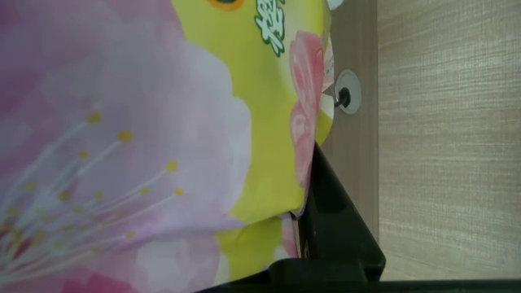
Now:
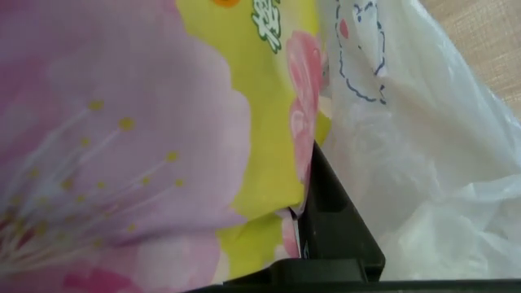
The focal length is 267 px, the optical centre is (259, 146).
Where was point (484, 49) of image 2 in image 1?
out of view
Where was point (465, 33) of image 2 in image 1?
out of view
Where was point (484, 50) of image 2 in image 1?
out of view
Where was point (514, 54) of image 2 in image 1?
out of view
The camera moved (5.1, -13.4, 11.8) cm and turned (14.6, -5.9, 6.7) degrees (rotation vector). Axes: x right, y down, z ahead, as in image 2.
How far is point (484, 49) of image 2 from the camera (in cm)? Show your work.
Match in image 1: out of view, so can't triangulate
Estimated depth ≈ 23.5 cm
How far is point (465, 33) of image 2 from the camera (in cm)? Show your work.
Match in image 1: out of view, so can't triangulate
Estimated depth ≈ 24.9 cm
